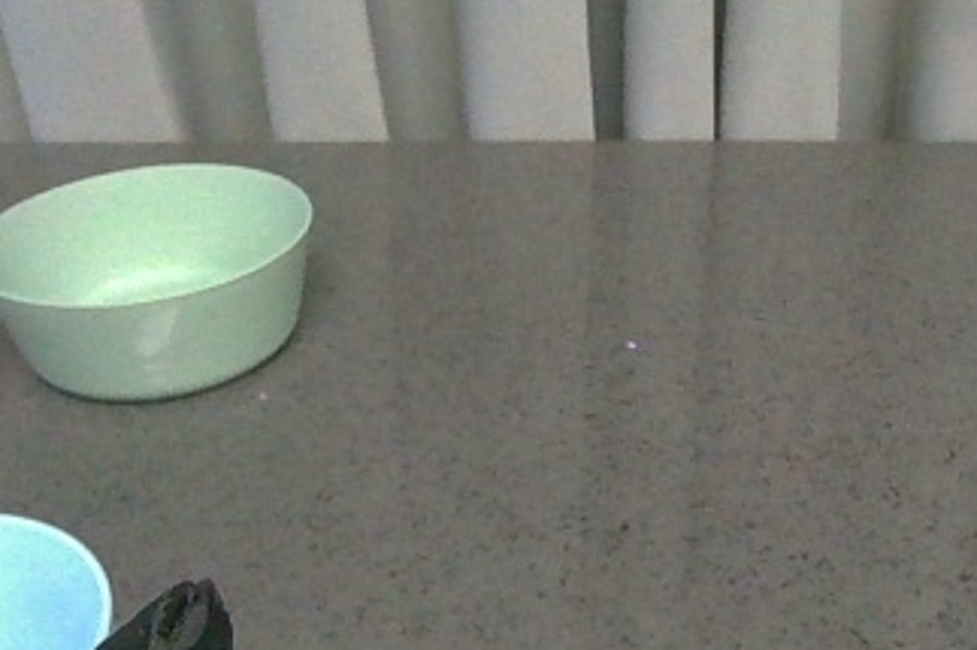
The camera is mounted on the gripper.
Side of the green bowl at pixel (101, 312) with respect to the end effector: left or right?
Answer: Left
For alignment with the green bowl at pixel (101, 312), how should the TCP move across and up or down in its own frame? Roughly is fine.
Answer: Left: 16 centimetres, down: 12 centimetres
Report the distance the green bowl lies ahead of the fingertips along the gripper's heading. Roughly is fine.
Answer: 26 centimetres
